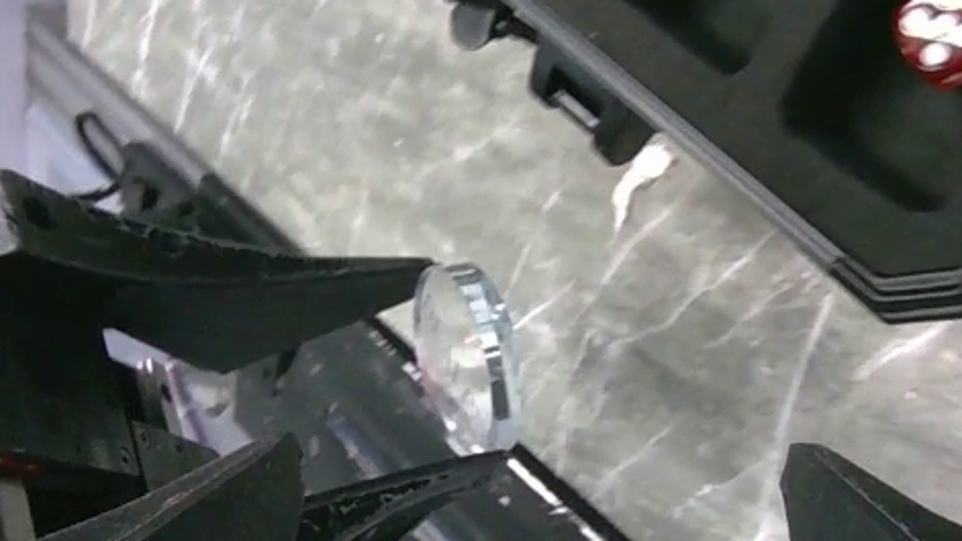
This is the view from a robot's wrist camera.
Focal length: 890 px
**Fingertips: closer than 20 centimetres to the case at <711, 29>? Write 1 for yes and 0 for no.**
1

